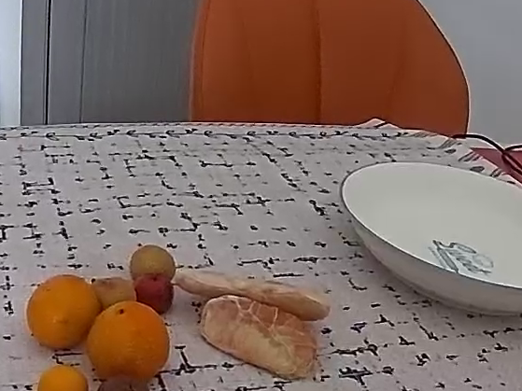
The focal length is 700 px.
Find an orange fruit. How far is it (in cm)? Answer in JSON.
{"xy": [65, 305], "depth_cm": 35.3}
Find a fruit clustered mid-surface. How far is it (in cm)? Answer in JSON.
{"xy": [112, 314], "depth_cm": 34.1}
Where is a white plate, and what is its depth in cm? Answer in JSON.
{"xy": [474, 242], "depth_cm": 51.2}
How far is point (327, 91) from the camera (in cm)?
103.1
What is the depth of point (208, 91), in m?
0.877
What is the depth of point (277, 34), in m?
0.957
